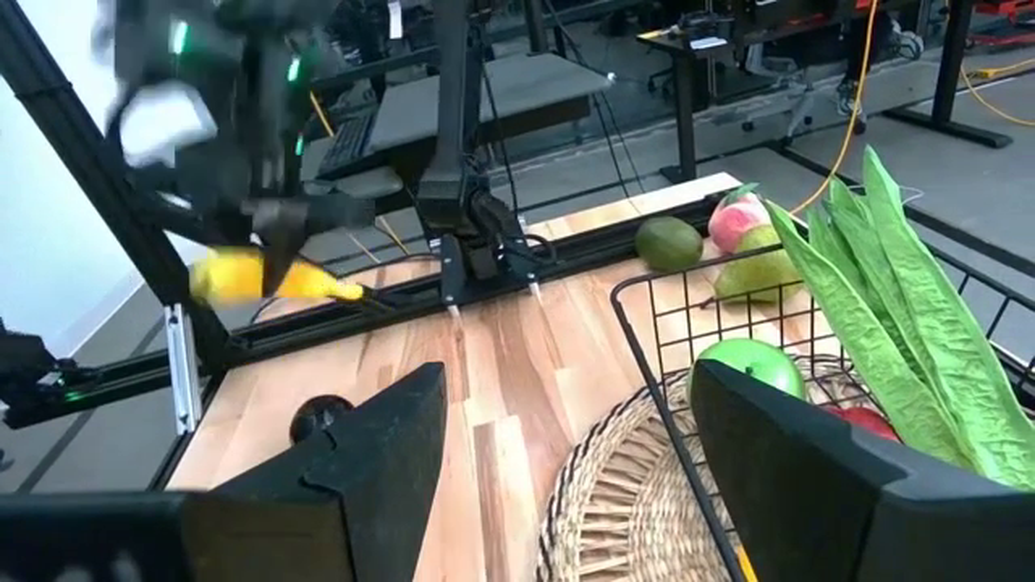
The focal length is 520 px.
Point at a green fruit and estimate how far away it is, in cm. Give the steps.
Pixel: (670, 244)
Opposite edges: (634, 244), (702, 244)
Size in pixels = 702 - 634 = 68 px
Actual size: about 7.8 cm
Distance from the camera = focal length * actual size / size in pixels = 520 * 7.8 / 68 = 59.6 cm
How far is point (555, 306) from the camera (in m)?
0.631
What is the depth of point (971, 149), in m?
2.670
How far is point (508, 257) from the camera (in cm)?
68.8
